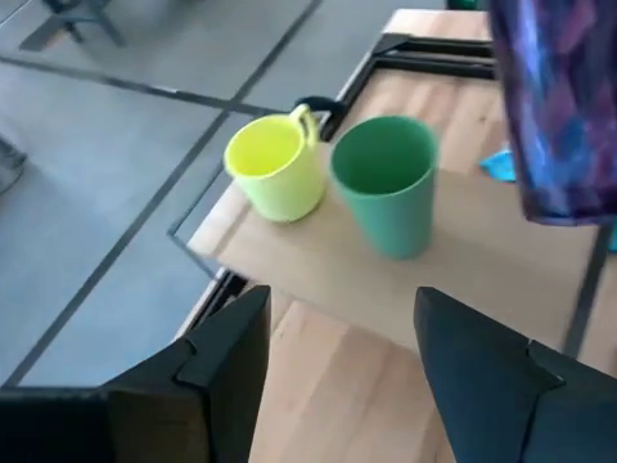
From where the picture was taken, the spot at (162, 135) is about 2.4 m away.
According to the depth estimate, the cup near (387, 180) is 0.4 m from the camera.
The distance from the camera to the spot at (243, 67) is 2.6 m.
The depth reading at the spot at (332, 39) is 2.5 m.
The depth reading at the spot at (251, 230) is 0.5 m.
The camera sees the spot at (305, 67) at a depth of 2.4 m.
